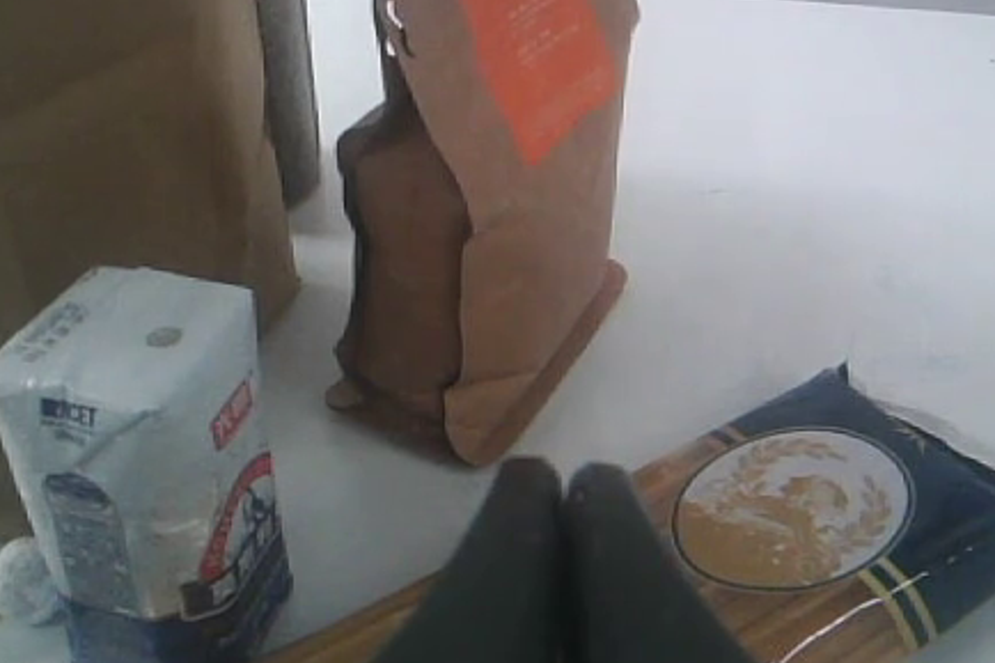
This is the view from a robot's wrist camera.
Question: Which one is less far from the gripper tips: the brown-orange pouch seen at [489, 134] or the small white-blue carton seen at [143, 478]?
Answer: The small white-blue carton.

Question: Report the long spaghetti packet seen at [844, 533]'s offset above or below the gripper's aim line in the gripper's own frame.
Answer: Down: 11.1 centimetres.

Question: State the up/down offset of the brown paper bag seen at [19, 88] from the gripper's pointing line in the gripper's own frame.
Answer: Up: 1.0 centimetres.

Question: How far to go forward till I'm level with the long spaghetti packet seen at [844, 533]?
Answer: 16.0 centimetres.

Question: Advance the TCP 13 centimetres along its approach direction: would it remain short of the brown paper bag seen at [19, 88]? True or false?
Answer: True.

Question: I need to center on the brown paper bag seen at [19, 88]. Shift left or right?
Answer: Left.

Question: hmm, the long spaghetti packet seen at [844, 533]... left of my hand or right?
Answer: Right.

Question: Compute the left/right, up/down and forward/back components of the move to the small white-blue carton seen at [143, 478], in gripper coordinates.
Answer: Left: 9.0 centimetres, down: 6.2 centimetres, forward: 11.3 centimetres.

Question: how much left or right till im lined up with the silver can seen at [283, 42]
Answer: Left: 11.2 centimetres.

